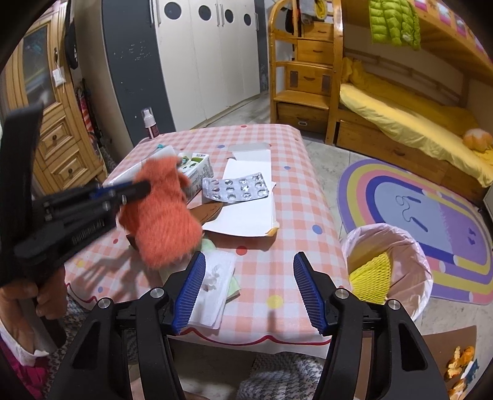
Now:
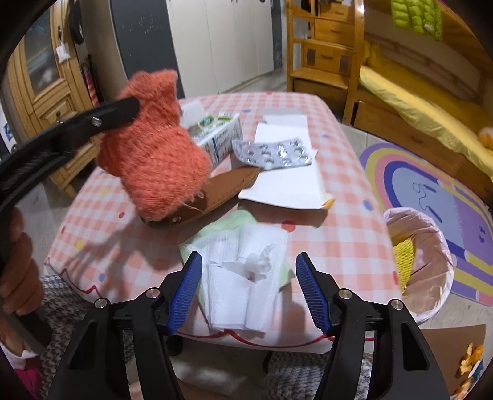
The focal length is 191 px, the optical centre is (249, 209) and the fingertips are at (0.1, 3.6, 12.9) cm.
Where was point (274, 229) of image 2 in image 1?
[227, 253]
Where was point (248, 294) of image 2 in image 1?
[203, 300]
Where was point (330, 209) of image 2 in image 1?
[277, 236]
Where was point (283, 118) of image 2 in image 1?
[250, 154]
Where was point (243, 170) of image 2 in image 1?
[209, 205]
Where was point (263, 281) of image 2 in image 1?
[213, 291]
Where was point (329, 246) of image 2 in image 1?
[274, 266]
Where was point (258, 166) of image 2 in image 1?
[221, 201]
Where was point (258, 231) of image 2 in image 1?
[214, 255]
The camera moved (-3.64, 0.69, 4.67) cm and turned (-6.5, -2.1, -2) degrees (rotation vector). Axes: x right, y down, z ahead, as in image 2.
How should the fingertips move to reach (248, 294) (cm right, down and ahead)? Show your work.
In image 1: (203, 300)
Lens distortion: too large to triangulate
Depth by eye ≈ 11.3 cm
Right of the camera ≈ 0.0 cm
Down from the camera ≈ 5.4 cm
Offset = (right, down, depth) - fingertips = (0.0, 5.4, 11.3) - (0.1, 3.6, 12.9) = (-0.1, 1.8, -1.6) cm
Between the fingers? maybe
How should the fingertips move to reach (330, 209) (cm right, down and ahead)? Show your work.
In image 1: (277, 236)
Lens distortion: too large to triangulate
Depth by eye ≈ 17.3 cm
Right of the camera ≈ 7.9 cm
Down from the camera ≈ 0.0 cm
Offset = (right, down, depth) - fingertips = (7.9, 0.0, 17.3) - (0.1, 3.6, 12.9) = (7.8, -3.6, 4.4) cm
Between the fingers? no
